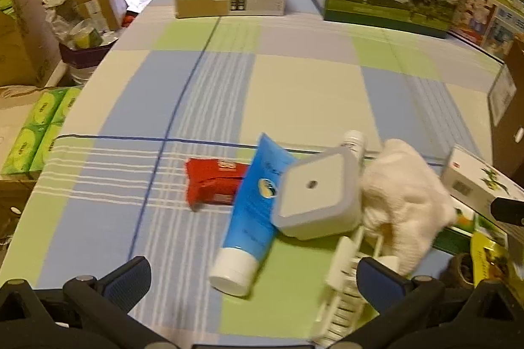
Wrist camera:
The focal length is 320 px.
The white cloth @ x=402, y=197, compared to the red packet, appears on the right side in the image.
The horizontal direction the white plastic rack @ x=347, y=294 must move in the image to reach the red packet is left.
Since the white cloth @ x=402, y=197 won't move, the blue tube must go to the right in the image to meet it.
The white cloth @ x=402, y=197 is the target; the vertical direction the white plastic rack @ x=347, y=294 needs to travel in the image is up.
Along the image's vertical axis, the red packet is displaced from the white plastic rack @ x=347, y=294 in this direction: up.
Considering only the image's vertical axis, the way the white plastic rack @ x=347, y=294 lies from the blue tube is down.
